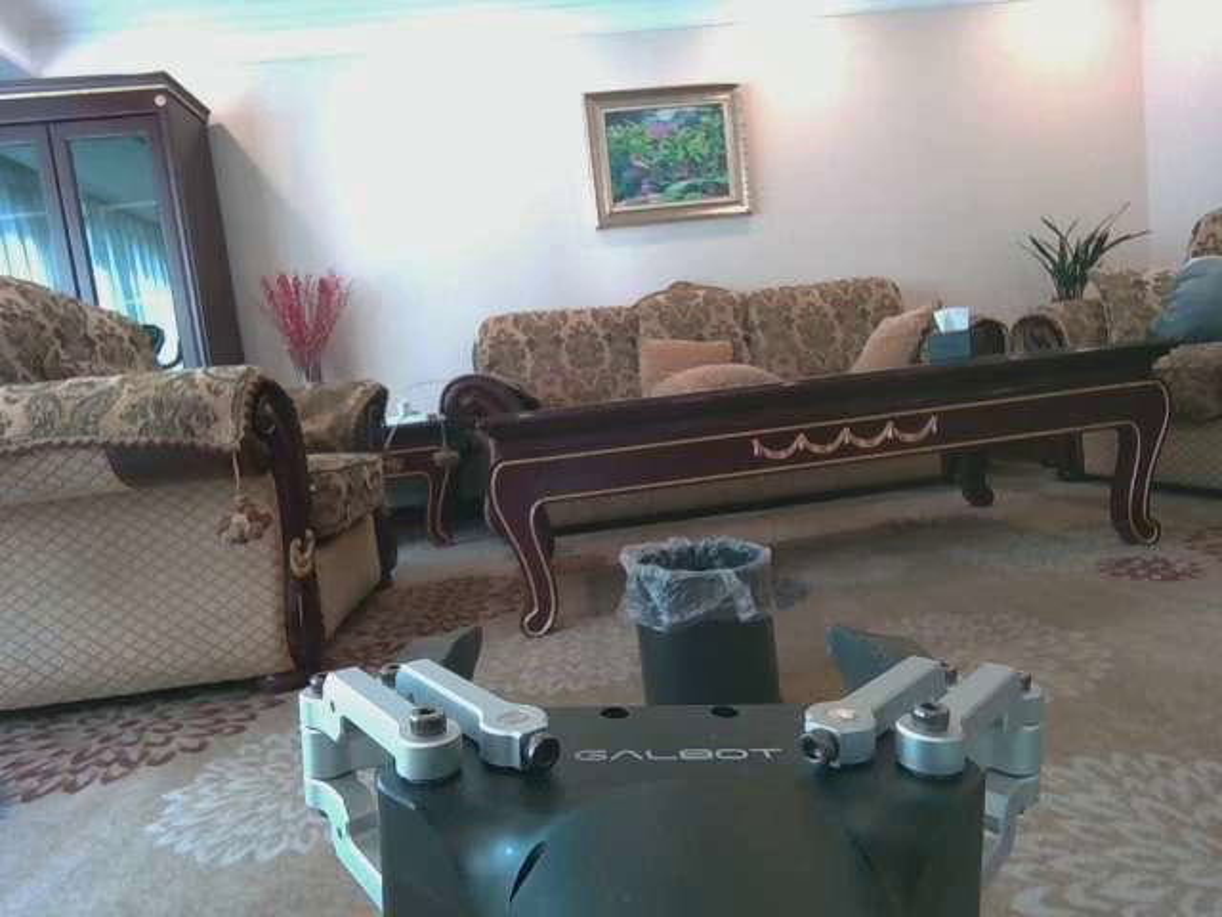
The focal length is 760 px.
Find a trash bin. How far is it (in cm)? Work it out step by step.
Position in the image: (697, 597)
Edges: (636, 625), (769, 618)
Size in pixels = √((769 - 636)² + (625 - 618)²) = 133 px
Real size ≈ 19.8 cm
Depth = focal length × real size / size in pixels = 760 × 19.8 / 133 = 113.1 cm
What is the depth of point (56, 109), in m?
3.120
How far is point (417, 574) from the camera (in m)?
2.585
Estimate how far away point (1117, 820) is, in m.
0.829
